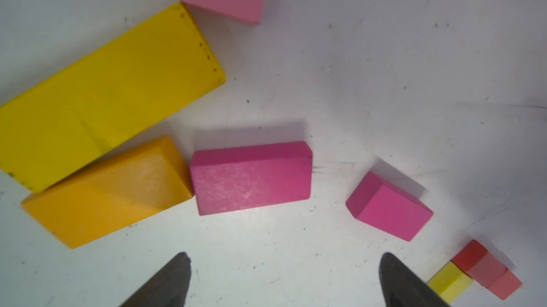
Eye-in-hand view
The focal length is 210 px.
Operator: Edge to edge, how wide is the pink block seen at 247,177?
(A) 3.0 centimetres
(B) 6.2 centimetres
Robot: (A) 3.0 centimetres
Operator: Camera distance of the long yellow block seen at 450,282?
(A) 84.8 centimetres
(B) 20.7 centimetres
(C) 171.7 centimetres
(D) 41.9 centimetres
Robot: (B) 20.7 centimetres
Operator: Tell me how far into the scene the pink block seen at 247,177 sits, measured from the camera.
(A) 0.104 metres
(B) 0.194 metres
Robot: (A) 0.104 metres
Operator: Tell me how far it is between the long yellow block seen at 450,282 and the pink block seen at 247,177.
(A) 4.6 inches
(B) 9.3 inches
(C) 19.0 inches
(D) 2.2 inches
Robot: (B) 9.3 inches
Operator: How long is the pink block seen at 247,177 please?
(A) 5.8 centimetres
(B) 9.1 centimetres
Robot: (A) 5.8 centimetres
